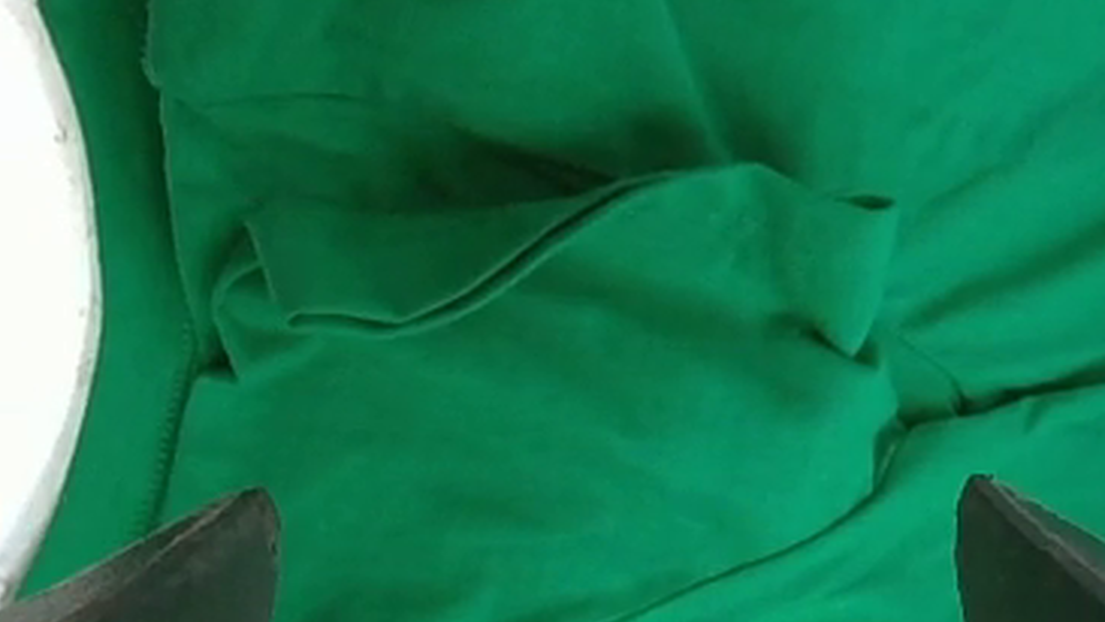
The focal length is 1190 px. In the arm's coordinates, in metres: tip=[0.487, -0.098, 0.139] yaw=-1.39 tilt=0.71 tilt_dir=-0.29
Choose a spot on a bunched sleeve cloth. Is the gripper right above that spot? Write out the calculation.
Bunched sleeve cloth: at (547, 264)
Where the gripper would land: (422, 319)
Error right in the image ≈ 0.026 m
Error up in the image ≈ 0.011 m
Image right, in the arm's axes = (cos(yaw), sin(yaw)) = (cos(-1.39), sin(-1.39)) = (0.180, -0.984)
Image up, in the arm's axes = (-sin(yaw), cos(yaw)) = (0.984, 0.180)
Move = error right × image right + error up × image up = 0.026 × (0.180, -0.984) + 0.011 × (0.984, 0.180) = (0.016, -0.024) m
New position = tip + move = (0.487, -0.098) + (0.016, -0.024) = (0.503, -0.122) m
Distance to move = √(0.016² + (-0.024)²) = 0.029 m
Lined up (within 0.02 m)? 0.029 ≥ 0.02, so no
